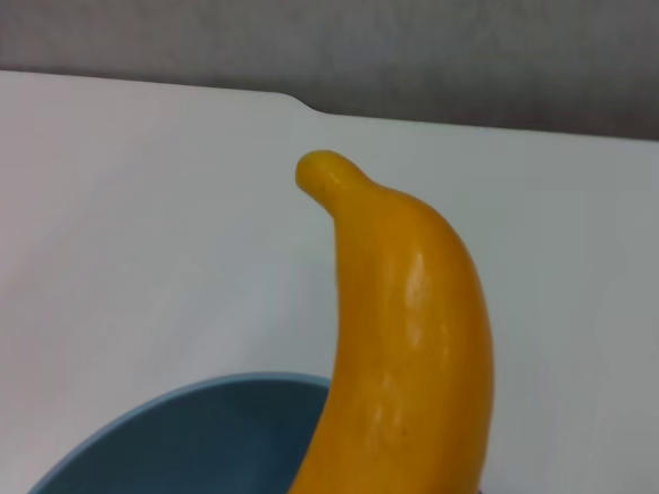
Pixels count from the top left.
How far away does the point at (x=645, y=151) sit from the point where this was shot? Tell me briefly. Depth: 432 mm.
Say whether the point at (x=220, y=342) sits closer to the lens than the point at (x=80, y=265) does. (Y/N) Y
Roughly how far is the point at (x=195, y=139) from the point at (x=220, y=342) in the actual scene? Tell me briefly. roughly 227 mm
